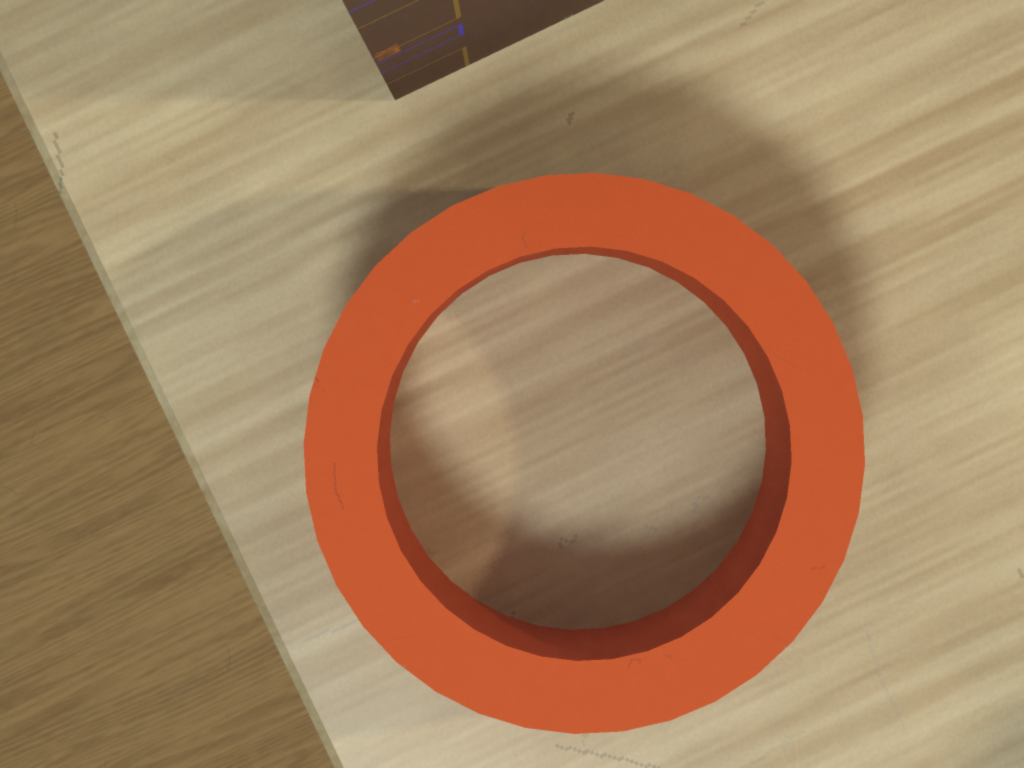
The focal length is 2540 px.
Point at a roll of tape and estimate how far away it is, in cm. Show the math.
Location: (664, 642)
Opposite edges: (361, 286), (807, 621)
Size in pixels = √((807 - 361)² + (621 - 286)²) = 558 px
Actual size ≈ 10.2 cm
Depth = focal length · actual size / size in pixels = 2540 · 10.2 / 558 = 46.4 cm
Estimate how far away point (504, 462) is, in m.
0.513
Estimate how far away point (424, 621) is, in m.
0.466
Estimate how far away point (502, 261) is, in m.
0.464
